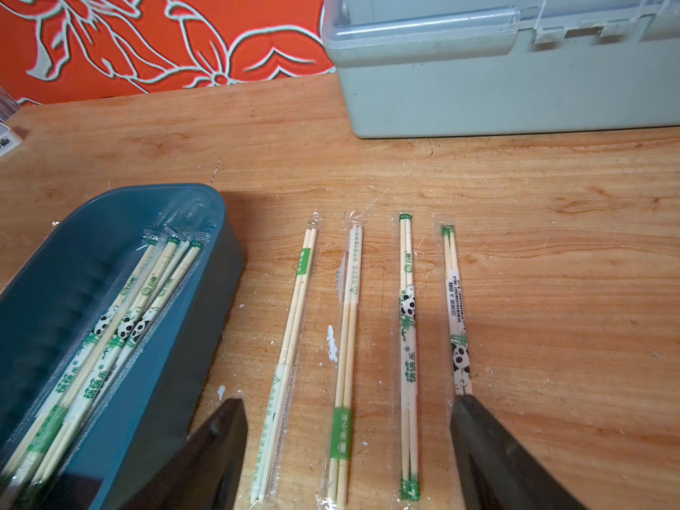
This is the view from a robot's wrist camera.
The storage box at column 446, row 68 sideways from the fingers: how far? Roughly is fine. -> Right 88 mm.
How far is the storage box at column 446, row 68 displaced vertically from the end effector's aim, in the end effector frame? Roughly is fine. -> Up 109 mm.
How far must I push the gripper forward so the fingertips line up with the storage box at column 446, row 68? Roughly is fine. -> Approx. 243 mm.
